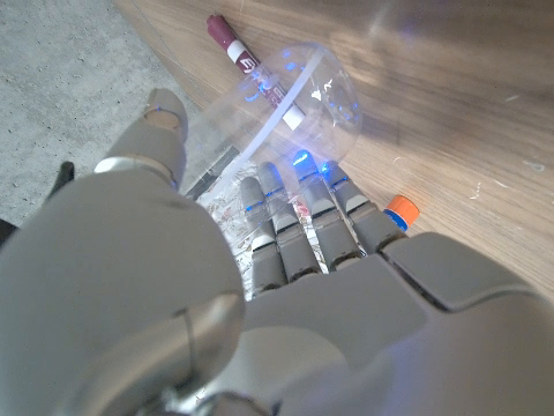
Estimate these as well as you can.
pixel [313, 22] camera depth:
0.161 m
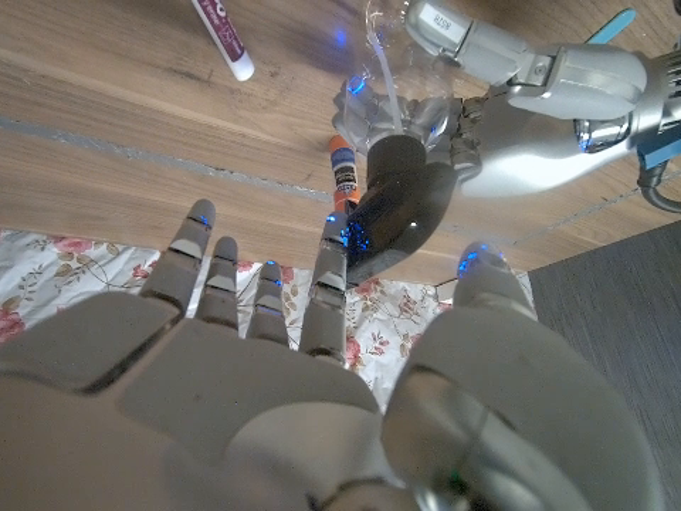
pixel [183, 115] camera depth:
0.308 m
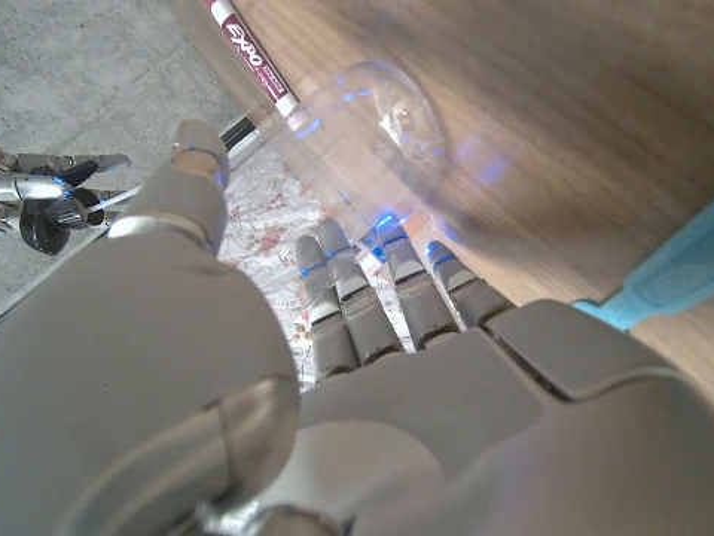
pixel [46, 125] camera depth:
0.757 m
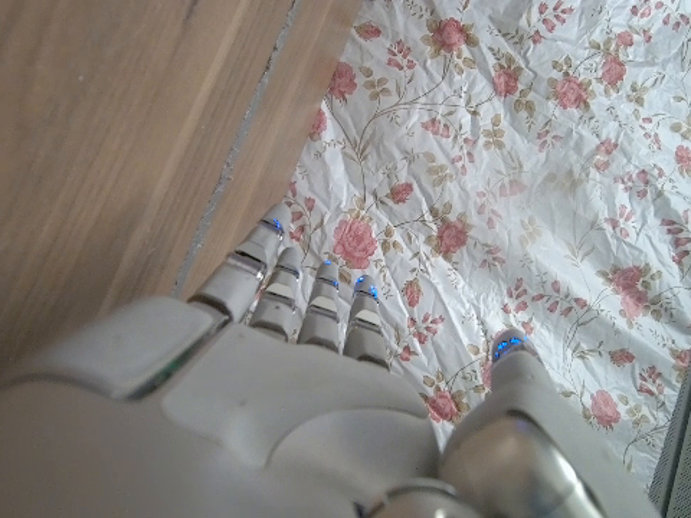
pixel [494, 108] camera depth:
0.586 m
